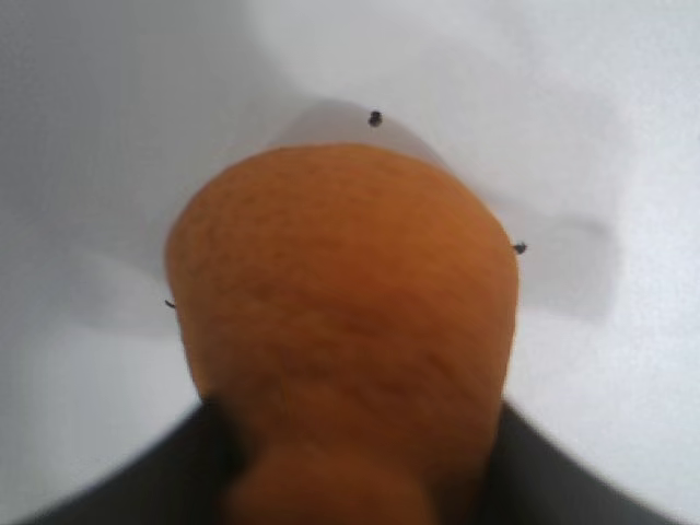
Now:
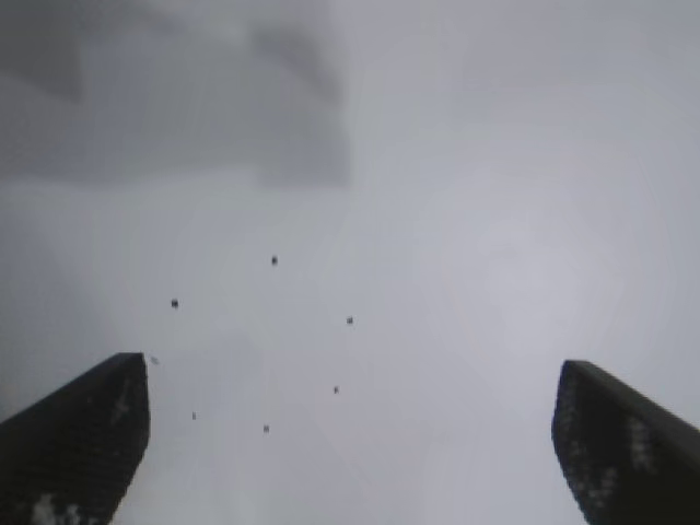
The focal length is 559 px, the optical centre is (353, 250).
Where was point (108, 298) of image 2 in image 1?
[65, 62]
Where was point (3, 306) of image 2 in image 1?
out of view
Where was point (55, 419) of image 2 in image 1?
on the gripper
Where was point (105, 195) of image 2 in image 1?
out of view
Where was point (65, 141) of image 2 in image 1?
out of view
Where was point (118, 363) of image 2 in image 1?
on the gripper
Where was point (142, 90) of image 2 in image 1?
out of view
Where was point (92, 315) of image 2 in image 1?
[41, 97]
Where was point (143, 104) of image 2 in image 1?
out of view
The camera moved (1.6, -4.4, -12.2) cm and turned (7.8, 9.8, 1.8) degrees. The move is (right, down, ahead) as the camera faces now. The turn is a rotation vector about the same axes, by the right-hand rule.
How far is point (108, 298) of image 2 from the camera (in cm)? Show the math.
Match in image 1: (65, 62)
Lens distortion: small
Corrected for the turn = (65, 62) rotated by (-7.8, -9.8, -1.8) degrees = (-60, 139)
Shift in x = -60 - 108 = -168 px
Pixels from centre = -60 - 353 = -413 px
Depth = (focal length * move right - pixels from centre * move ahead) / shift = (559 * 1.6 - (-413) * (-12.2)) / (-168) = (894.4 - 5038.6) / (-168) = -4144.2 / (-168) = 24.7 cm
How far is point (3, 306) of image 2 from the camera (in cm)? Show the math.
Match in image 1: out of view, so can't triangulate
Estimated depth ≈ 24.3 cm
